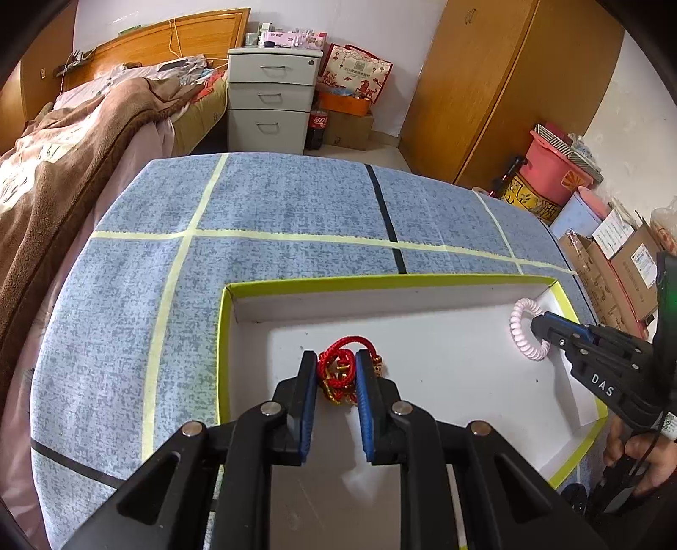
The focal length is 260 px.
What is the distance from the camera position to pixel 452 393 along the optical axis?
0.135 m

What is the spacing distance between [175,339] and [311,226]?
0.124 metres

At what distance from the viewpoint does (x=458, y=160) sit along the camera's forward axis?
2.877 ft

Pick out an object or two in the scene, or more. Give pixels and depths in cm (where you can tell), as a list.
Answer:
- blue worktop (275, 203): 19.9 cm
- white tray (444, 381): 13.9 cm
- red cord (339, 368)

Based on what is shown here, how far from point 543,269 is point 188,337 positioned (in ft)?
1.171

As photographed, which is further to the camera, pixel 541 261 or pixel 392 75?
pixel 392 75

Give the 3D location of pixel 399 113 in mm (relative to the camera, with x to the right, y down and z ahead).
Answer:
(416, -1135, 1345)

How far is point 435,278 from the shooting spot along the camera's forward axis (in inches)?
5.73

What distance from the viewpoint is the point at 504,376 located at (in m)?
0.148

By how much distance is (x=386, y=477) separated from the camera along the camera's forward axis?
0.339 feet

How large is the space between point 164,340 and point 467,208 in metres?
0.309

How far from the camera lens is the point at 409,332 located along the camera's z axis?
0.154 metres

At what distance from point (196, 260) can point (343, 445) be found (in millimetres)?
140

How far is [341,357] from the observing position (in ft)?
0.398

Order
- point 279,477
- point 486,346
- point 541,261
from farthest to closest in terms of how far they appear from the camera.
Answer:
point 541,261, point 486,346, point 279,477

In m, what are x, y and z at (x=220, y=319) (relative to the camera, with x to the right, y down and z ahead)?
(-0.048, 0.012, 0.103)

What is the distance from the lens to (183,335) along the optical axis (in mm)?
124

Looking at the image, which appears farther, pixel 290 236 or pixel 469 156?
pixel 469 156
